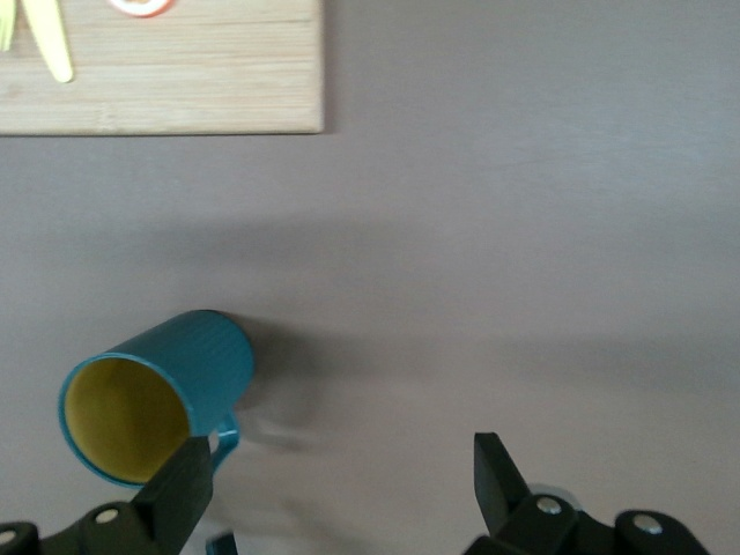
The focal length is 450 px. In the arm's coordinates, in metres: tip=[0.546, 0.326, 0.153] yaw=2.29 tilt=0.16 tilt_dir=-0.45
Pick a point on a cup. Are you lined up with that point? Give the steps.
Cup: at (106, 407)
Where the gripper would land: (387, 326)
Gap right in the image ≈ -0.170 m
Gap up in the image ≈ -0.037 m
Image right, in the arm's axes = (cos(yaw), sin(yaw)) = (cos(2.29), sin(2.29)) = (-0.659, 0.752)
Image up, in the arm's axes = (-sin(yaw), cos(yaw)) = (-0.752, -0.659)
Move = gap right × image right + gap up × image up = -0.170 × (-0.659, 0.752) + (-0.037) × (-0.752, -0.659) = (0.140, -0.103) m
Target = tip + move = (0.546, 0.326) + (0.140, -0.103) = (0.686, 0.223) m
Distance to move = √(0.140² + (-0.103)²) = 0.174 m
Lined up (within 0.02 m)? 0.174 ≥ 0.02, so no
